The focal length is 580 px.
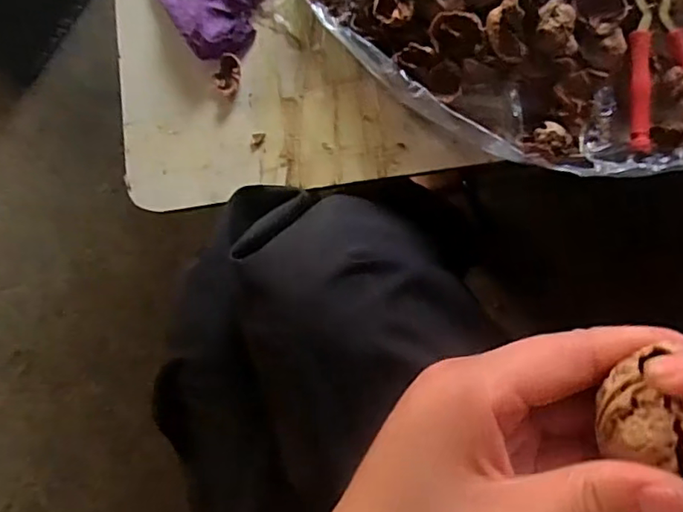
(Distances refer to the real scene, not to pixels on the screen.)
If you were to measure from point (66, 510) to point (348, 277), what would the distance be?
0.839 metres

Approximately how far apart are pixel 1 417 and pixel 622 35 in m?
1.026

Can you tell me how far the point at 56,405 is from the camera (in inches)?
37.75

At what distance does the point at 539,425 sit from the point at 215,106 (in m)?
0.352

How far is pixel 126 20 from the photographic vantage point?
1.534ft

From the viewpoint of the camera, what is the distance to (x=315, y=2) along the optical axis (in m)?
0.417

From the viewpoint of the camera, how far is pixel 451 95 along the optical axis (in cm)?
39.4

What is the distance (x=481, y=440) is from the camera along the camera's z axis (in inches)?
6.74

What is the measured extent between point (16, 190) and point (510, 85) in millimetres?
858

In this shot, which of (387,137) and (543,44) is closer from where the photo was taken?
(543,44)

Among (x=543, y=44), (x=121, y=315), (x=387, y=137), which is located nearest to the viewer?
(x=543, y=44)

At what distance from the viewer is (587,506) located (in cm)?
15.9

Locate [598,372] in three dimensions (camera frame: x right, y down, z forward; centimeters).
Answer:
(8.1, 3.7, 17.9)

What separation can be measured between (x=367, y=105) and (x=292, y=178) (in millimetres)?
79

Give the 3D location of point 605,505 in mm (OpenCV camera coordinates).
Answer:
(73, 69, 157)

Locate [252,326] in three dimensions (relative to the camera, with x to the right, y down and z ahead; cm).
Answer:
(-5.6, 4.4, 36.5)

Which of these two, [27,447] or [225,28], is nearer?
[225,28]

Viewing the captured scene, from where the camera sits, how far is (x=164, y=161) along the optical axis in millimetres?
461

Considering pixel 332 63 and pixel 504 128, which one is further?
pixel 332 63

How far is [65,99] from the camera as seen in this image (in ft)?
3.137

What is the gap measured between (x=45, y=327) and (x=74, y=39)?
462 mm

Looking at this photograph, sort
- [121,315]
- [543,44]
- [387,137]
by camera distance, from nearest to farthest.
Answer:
[543,44]
[387,137]
[121,315]

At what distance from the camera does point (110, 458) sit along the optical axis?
939mm
